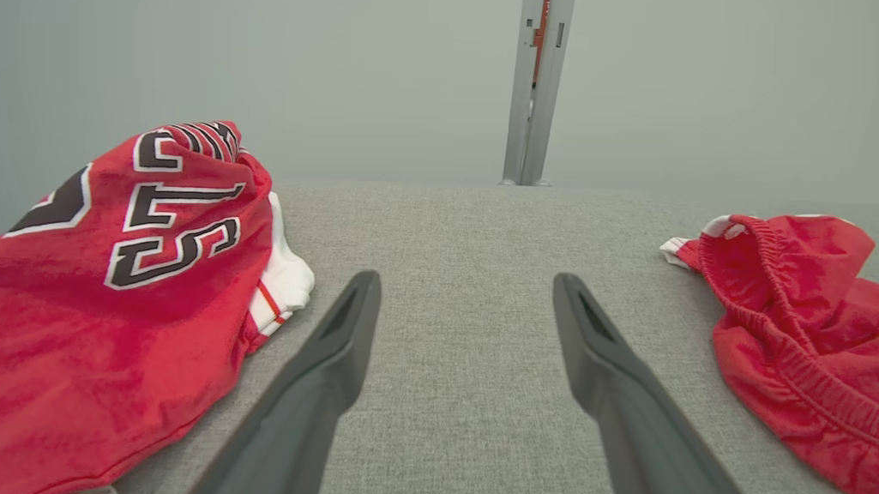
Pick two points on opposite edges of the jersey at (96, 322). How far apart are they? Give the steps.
Real size ≈ 11.8 cm
Endpoints: (25, 214), (176, 441)
Apparent size = √((176 - 25)² + (441 - 214)²) = 273 px
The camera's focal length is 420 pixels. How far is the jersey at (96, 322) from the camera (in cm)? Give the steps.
Depth = focal length × real size / apparent size = 420 × 11.8 / 273 = 18.2 cm
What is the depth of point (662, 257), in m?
0.32
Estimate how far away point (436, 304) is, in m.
0.27
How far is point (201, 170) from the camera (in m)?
0.21
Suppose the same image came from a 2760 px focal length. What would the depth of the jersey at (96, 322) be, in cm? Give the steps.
Depth = focal length × real size / apparent size = 2760 × 11.8 / 273 = 119.3 cm
